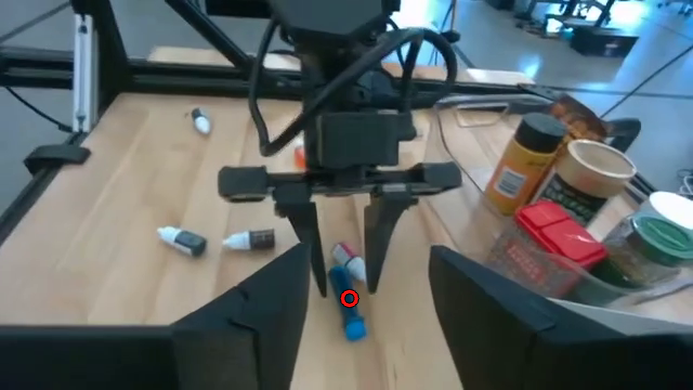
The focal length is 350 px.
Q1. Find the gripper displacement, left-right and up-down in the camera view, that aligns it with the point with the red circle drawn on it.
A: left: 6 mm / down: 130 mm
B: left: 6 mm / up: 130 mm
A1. A

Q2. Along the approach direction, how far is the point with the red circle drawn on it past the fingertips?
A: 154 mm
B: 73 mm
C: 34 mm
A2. A

